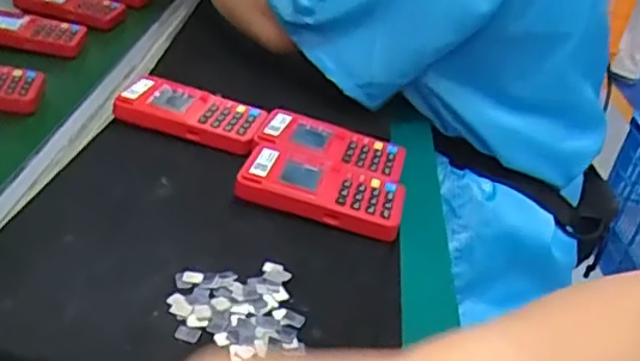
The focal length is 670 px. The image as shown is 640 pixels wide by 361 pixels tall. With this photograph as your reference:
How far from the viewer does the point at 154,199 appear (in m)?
0.48

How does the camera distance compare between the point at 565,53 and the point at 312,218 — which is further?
the point at 565,53

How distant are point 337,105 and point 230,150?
16.8 centimetres

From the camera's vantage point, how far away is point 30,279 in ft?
1.26

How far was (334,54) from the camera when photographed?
638 millimetres

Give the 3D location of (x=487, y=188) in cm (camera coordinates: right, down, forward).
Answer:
(17.8, 0.8, 71.8)

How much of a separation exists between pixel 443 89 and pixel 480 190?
11.9cm

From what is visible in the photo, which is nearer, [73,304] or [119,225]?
[73,304]

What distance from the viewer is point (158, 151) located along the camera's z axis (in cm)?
53.0

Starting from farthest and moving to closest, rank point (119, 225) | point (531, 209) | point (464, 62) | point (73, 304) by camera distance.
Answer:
1. point (531, 209)
2. point (464, 62)
3. point (119, 225)
4. point (73, 304)

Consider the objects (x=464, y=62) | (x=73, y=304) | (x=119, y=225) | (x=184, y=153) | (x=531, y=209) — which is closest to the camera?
(x=73, y=304)

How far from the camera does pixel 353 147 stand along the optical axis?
551mm

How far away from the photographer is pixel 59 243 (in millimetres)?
412

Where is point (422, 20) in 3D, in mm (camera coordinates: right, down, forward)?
(93, -145, 617)

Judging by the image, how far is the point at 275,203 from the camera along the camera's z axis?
1.576 ft

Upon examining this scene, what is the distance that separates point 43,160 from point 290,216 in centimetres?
19.5

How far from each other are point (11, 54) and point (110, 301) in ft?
1.35

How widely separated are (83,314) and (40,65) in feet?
1.34

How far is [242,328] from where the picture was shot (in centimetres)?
38.3

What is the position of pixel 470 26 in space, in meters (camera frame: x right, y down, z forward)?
(0.135, -0.137, 0.607)

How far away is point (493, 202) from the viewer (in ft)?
2.32

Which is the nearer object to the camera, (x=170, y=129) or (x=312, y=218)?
(x=312, y=218)

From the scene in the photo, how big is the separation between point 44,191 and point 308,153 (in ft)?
0.63
